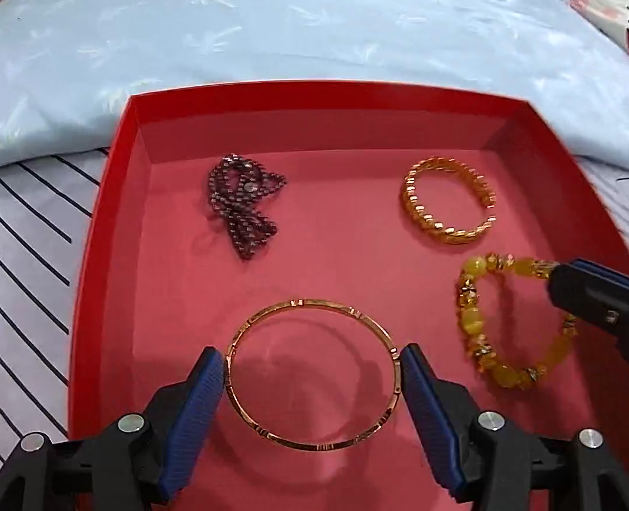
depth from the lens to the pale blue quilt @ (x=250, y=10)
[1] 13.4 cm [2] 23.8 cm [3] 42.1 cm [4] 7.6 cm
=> 2
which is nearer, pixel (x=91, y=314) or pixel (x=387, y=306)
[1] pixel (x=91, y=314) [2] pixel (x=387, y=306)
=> 1
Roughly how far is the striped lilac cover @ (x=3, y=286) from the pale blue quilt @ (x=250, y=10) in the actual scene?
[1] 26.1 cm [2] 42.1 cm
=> 1
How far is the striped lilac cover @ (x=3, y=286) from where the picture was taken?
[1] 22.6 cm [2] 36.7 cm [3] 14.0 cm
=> 3
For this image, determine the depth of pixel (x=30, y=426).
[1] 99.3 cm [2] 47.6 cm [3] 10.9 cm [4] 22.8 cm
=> 3
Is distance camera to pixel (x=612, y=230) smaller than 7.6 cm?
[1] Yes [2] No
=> 2
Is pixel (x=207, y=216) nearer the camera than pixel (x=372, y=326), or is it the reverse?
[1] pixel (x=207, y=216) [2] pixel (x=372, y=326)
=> 2
